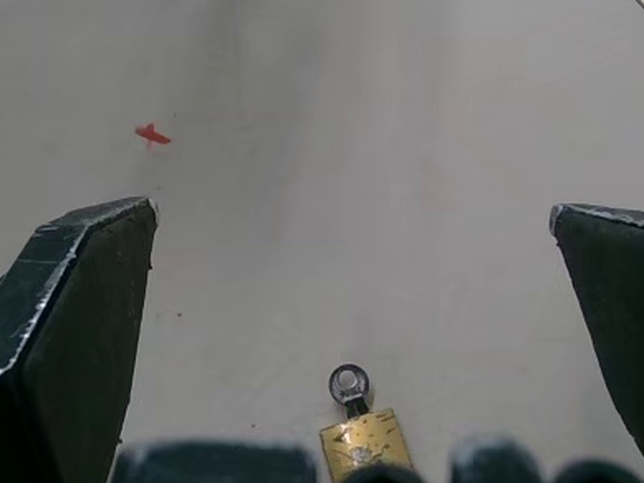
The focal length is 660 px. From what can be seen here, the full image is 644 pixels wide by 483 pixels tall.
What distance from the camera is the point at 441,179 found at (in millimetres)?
239

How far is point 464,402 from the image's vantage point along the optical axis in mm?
203

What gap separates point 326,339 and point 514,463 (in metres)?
0.16

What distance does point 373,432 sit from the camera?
19.5 centimetres

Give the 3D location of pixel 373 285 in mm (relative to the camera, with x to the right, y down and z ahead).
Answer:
(17, 14, 221)

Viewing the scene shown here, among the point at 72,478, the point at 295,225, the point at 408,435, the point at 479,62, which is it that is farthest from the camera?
the point at 479,62

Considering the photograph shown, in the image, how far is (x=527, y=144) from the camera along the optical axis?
243mm

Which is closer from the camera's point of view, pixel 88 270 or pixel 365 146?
pixel 88 270

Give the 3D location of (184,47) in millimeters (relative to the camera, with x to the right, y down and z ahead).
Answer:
(-59, -84, 273)

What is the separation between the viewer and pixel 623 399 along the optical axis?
88mm

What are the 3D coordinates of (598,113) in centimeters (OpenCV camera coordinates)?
(10.6, -4.9, 24.8)

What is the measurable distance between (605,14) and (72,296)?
268 mm

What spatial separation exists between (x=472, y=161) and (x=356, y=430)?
10.6 centimetres

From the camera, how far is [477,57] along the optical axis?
0.26 m

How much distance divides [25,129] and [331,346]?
151 mm

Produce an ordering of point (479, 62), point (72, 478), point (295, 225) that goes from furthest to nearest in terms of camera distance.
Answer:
point (479, 62)
point (295, 225)
point (72, 478)

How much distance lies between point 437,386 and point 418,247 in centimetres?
4.7

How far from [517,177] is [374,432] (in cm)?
10.5

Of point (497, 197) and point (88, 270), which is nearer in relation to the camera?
point (88, 270)

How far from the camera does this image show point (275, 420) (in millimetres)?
203

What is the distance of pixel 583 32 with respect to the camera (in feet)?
0.87

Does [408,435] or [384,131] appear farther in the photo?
[384,131]

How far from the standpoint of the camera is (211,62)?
26.9 centimetres
